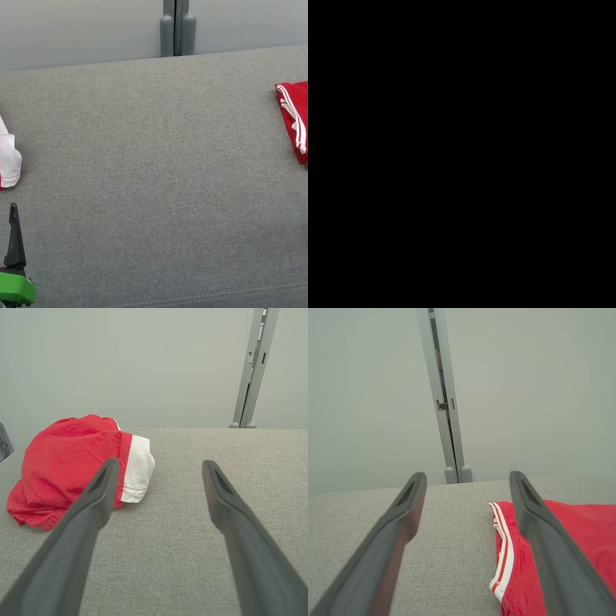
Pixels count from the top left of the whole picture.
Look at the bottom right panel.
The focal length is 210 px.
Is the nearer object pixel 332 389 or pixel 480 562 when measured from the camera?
pixel 480 562

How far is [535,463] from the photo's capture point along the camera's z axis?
80.4cm

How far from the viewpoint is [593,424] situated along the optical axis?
0.722 meters

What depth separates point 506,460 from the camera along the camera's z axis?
810 mm

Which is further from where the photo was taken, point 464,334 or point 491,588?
point 464,334

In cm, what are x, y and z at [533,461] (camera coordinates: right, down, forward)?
(27.3, 0.0, 80.3)

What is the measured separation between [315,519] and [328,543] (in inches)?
4.06

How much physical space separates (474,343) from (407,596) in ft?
2.176

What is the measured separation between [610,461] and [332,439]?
1069 mm

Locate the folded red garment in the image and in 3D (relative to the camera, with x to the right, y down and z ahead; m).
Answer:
[597, 547], at (0.165, 0.104, 0.254)

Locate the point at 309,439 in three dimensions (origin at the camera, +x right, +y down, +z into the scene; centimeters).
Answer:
(-61.6, -9.2, 83.8)

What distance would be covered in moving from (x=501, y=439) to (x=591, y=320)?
1.423ft

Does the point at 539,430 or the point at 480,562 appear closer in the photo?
the point at 480,562

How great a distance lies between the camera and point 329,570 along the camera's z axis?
30.1cm

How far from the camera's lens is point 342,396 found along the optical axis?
752 millimetres

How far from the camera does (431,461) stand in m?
0.844

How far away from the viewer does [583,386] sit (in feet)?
2.196

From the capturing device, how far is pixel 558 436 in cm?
75.0
